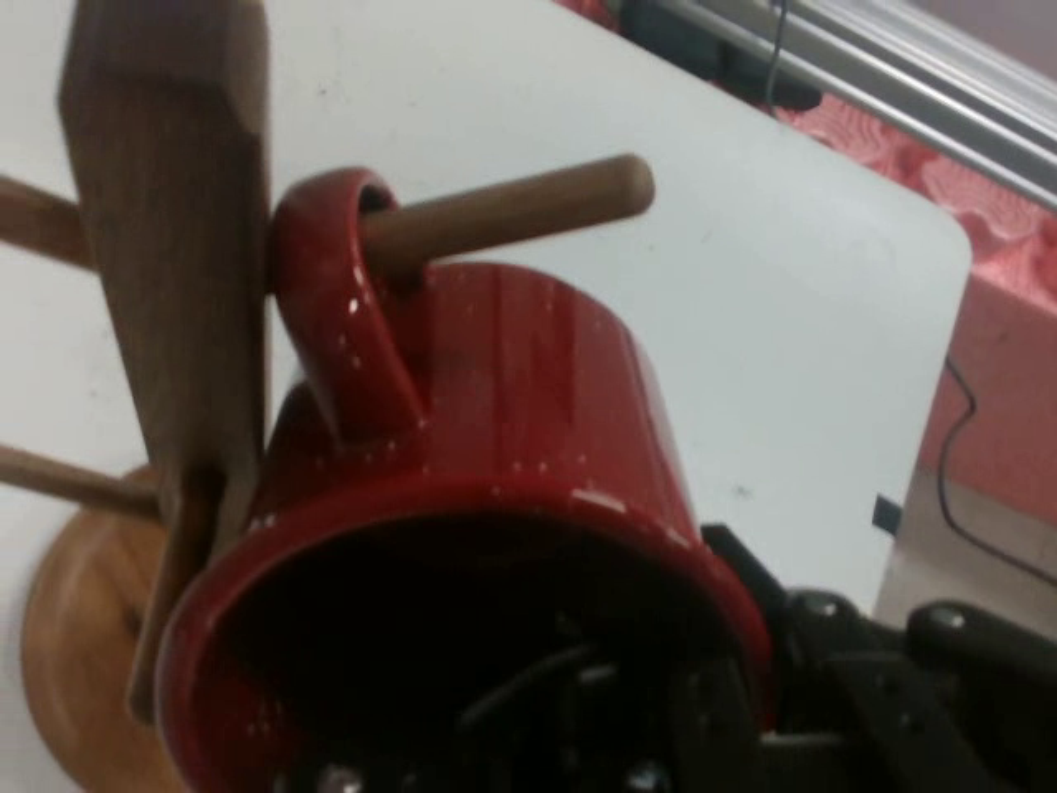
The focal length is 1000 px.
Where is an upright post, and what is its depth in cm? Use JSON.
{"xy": [167, 213], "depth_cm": 13.3}
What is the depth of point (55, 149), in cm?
47.2
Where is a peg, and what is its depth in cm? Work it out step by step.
Position in the image: (511, 207)
Edges: (363, 248), (654, 180)
Size in the image = sqrt((654 - 363)^2 + (248 - 180)^2) = 299 px
Actual size ≈ 4.6 cm
Depth = focal length * actual size / size in the image = 1000 * 4.6 / 299 = 15.4 cm
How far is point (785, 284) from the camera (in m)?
0.544
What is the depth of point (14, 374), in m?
0.423
